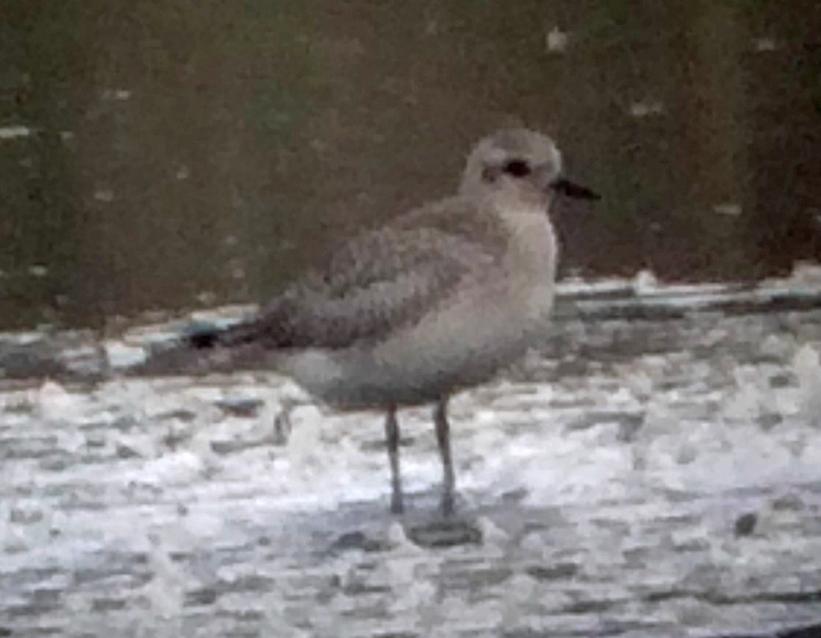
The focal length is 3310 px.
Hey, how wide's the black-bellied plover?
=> 0.10 m
